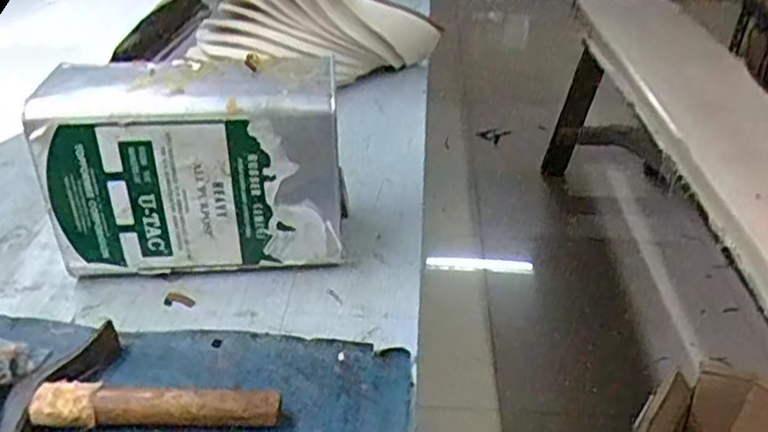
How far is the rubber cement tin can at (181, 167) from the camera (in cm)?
57.1
